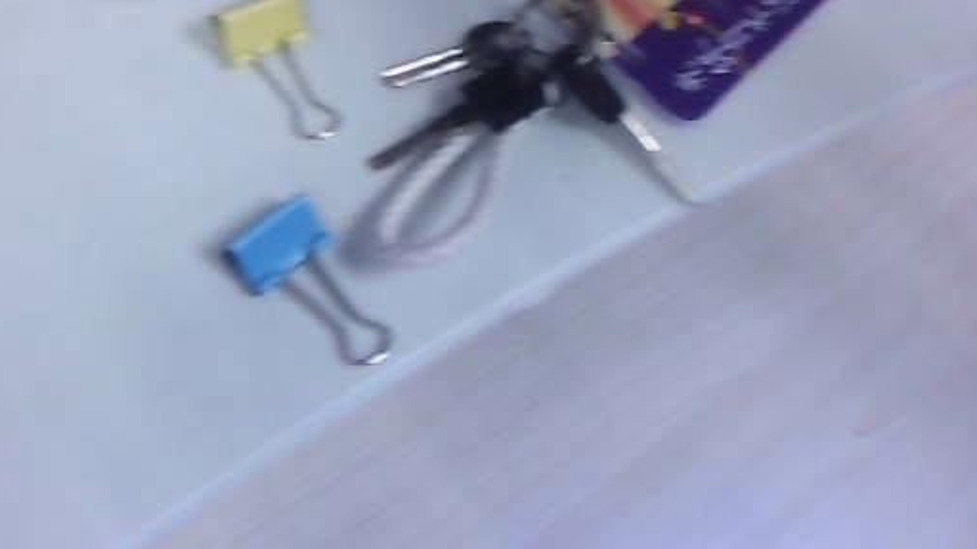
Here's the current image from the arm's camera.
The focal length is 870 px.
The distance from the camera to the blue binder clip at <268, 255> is 8.9 inches.
